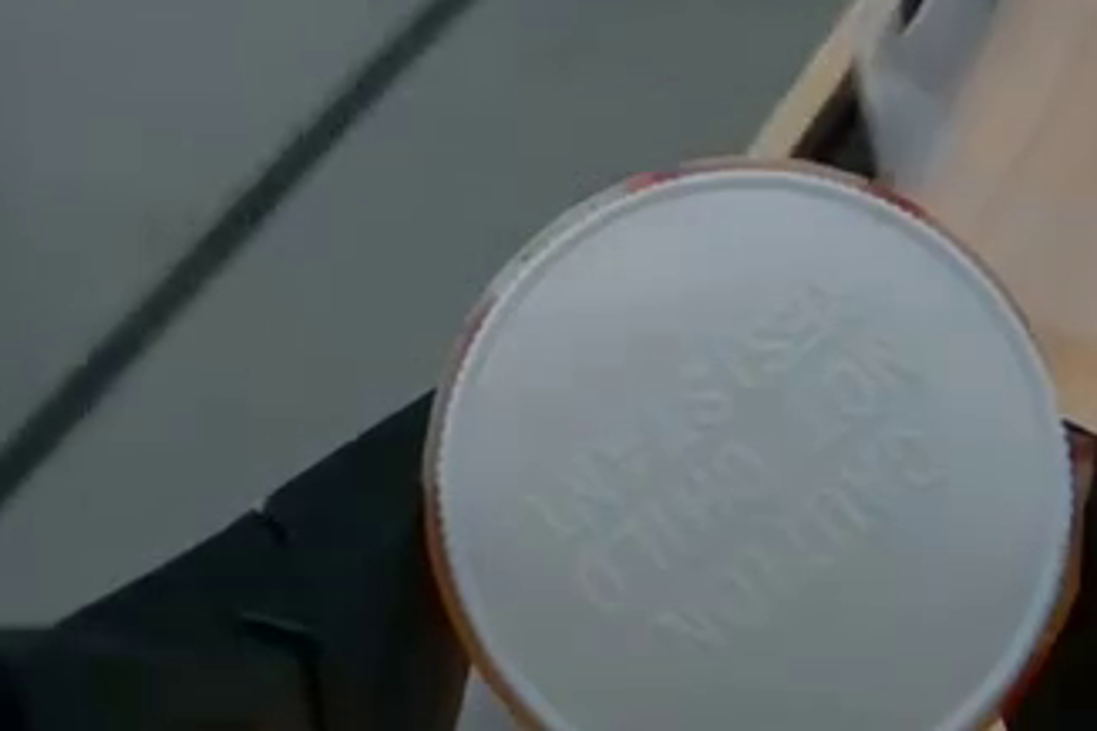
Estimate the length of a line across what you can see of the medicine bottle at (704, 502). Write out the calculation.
Physical size: about 4.6 cm
Opposite edges: (437, 567), (1059, 418)
Apparent size = sqrt((1059 - 437)^2 + (567 - 418)^2) = 640 px
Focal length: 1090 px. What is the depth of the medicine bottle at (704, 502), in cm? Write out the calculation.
Distance from the camera = focal length * physical size / apparent size = 1090 * 4.6 / 640 = 7.8 cm
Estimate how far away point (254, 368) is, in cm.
138.0
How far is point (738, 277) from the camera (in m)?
0.08
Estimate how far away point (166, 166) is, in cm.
164.6
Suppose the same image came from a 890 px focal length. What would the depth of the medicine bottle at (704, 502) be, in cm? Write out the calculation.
Distance from the camera = focal length * physical size / apparent size = 890 * 4.6 / 640 = 6.4 cm
